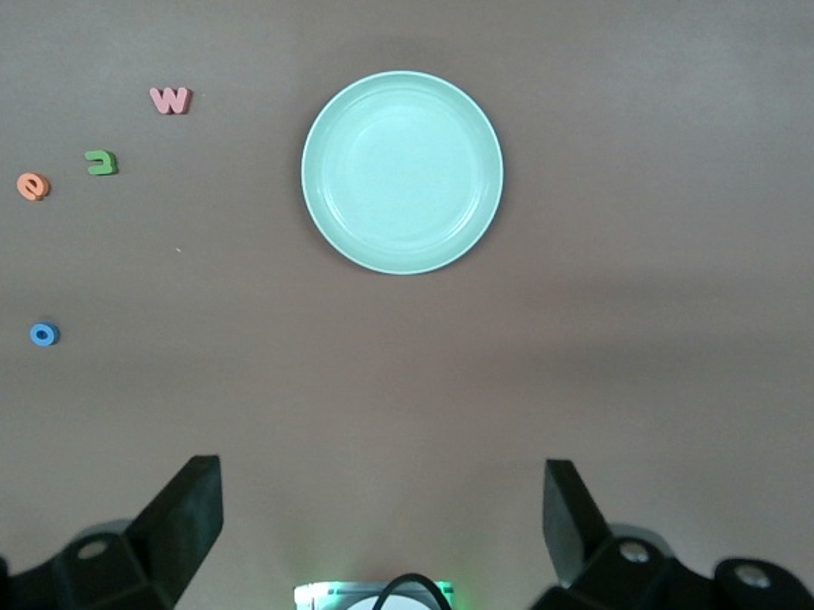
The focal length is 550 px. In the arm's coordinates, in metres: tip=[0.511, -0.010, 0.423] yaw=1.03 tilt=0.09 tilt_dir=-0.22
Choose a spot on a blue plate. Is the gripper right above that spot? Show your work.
Blue plate: pixel (402, 156)
Going straight down, the gripper lands at: (398, 251)
Error right in the image ~ 0.006 m
Error up in the image ~ 0.097 m
Image right, in the arm's axes = (cos(yaw), sin(yaw)) = (cos(1.03), sin(1.03)) = (0.515, 0.857)
Image up, in the arm's axes = (-sin(yaw), cos(yaw)) = (-0.857, 0.515)
Move = error right * image right + error up * image up = 0.006 * (0.515, 0.857) + 0.097 * (-0.857, 0.515) = (-0.080, 0.055) m
Goal = tip + move = (0.511, -0.010) + (-0.080, 0.055) = (0.431, 0.045) m
Length of the move = sqrt((-0.080)**2 + 0.055**2) = 0.097 m
Lined up (within 0.02 m)? 0.097 >= 0.02, so no
